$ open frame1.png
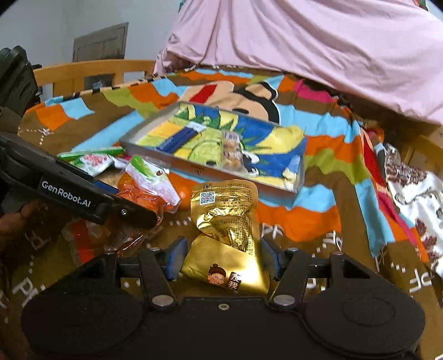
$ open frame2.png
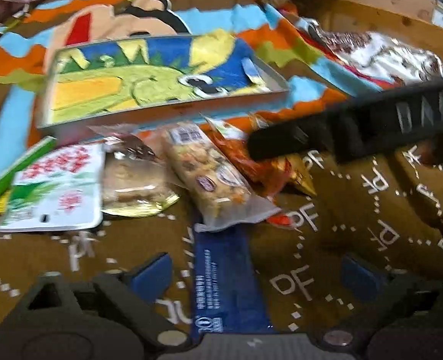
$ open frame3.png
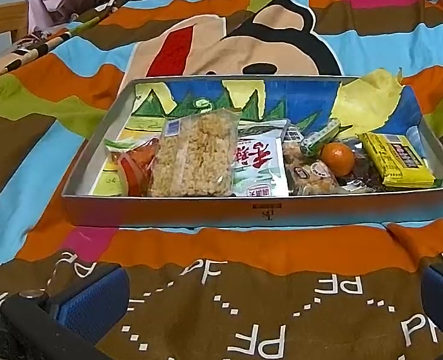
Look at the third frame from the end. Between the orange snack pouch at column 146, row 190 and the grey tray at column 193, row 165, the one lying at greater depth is the grey tray.
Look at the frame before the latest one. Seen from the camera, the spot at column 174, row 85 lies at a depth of 416 mm.
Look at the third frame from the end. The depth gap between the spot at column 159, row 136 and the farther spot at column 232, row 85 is 138 mm.
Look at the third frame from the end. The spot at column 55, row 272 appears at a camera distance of 136 mm.
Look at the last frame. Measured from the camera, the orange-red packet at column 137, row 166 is 418 mm away.
